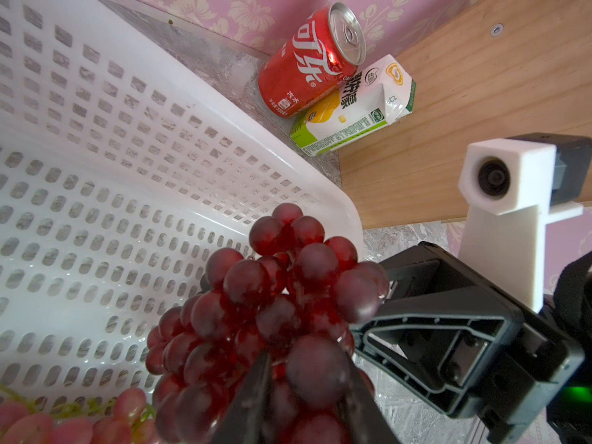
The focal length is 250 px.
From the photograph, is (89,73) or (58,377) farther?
(58,377)

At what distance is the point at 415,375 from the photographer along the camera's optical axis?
0.443ft

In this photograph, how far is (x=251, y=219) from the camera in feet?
0.801

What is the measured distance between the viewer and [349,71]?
0.779ft

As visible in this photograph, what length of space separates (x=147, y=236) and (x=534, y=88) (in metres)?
0.355

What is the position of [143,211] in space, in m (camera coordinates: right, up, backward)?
(-0.123, 0.008, -0.205)

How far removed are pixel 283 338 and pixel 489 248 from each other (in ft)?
0.459

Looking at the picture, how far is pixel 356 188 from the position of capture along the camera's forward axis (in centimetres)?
36.3

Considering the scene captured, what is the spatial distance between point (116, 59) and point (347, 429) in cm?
17.3

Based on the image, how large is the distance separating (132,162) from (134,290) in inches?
3.54

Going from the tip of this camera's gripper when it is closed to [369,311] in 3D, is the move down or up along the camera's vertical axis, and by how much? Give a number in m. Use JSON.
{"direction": "up", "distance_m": 0.019}

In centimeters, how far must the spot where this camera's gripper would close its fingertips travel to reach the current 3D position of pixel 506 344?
11.0

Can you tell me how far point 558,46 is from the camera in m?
0.200

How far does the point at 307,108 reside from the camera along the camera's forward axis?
0.298 metres

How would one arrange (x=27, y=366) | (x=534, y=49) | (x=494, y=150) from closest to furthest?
(x=494, y=150) < (x=27, y=366) < (x=534, y=49)

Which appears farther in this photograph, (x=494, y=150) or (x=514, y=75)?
(x=514, y=75)

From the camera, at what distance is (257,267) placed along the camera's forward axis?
0.316 ft

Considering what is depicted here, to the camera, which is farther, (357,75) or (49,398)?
(357,75)

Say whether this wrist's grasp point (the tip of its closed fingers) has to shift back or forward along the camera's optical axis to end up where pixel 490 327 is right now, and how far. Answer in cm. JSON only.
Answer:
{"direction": "forward", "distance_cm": 2.7}

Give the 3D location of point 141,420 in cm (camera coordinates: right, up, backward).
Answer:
(-9.9, -12.0, -16.6)

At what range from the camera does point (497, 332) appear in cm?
12.1

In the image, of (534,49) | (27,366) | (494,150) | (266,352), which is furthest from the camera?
(534,49)

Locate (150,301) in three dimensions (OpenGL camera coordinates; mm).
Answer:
(-115, -59, -202)

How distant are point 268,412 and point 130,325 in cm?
17.1

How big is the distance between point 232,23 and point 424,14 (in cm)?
24.0

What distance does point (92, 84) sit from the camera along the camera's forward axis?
0.137 metres

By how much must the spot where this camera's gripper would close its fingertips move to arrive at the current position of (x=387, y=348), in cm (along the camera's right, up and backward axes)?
(4.7, -1.6, -3.9)
